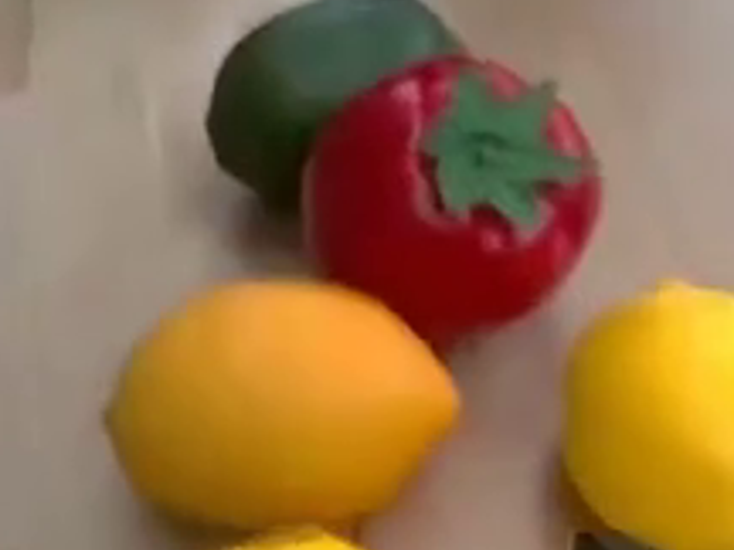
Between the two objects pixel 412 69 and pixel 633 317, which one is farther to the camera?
pixel 412 69

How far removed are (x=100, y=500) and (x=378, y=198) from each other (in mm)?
104

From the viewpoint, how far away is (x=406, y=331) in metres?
0.257

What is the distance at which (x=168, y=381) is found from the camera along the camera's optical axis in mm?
235

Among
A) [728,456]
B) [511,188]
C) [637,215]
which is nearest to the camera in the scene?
[728,456]

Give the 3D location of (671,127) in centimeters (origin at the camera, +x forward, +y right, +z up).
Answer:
(34.6, 8.5, 4.1)

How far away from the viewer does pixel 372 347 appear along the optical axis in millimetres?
245

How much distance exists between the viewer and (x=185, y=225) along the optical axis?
334 millimetres

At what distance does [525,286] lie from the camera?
0.861ft

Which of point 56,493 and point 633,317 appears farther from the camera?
point 56,493

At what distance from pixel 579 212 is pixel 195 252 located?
0.117 metres

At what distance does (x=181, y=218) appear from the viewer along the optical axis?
1.103ft

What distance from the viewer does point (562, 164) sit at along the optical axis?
10.24 inches

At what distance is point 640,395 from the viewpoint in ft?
0.776

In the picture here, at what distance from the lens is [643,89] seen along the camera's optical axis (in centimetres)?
35.8

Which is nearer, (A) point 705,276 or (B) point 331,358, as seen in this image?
(B) point 331,358

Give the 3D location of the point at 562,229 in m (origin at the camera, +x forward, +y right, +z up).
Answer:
(0.261, 0.042, 0.009)

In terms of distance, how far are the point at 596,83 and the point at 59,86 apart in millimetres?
178

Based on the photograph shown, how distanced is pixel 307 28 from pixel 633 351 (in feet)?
0.410

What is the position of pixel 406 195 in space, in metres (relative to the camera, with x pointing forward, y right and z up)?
(0.260, 0.007, 0.018)

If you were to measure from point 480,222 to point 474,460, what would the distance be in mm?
60

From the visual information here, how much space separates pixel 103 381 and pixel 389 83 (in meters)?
0.110

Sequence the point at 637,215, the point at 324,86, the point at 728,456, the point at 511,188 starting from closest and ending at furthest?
the point at 728,456, the point at 511,188, the point at 324,86, the point at 637,215
